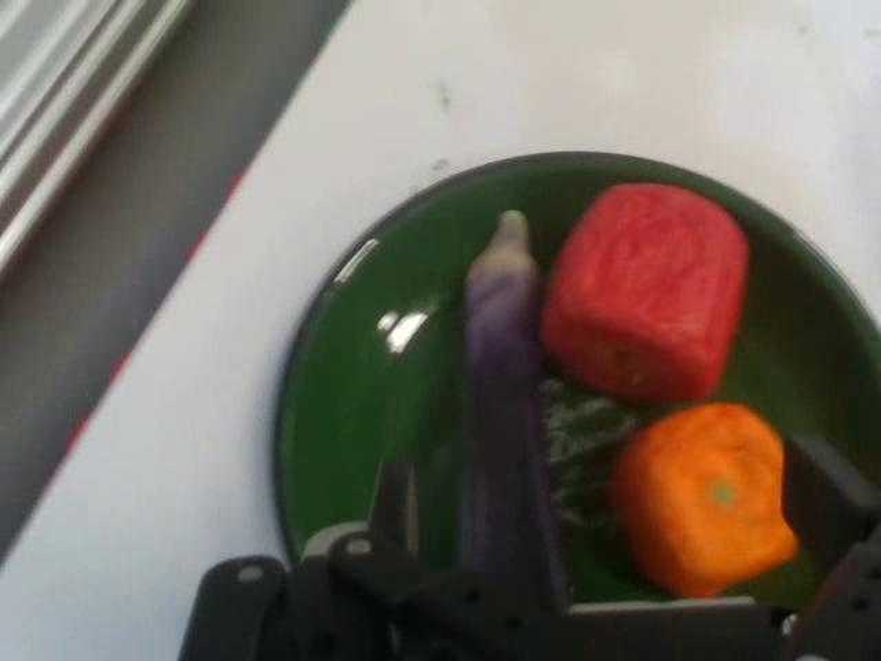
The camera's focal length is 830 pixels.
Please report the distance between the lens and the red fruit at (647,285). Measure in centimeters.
The camera is 27.2 centimeters from the red fruit at (647,285).
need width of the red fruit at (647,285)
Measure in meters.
Roughly 0.062 meters.
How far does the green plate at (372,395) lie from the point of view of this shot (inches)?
The depth is 12.6 inches.
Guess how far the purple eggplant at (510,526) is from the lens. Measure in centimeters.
26.7 centimeters.
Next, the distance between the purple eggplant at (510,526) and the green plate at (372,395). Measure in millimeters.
Estimated: 81 millimeters.
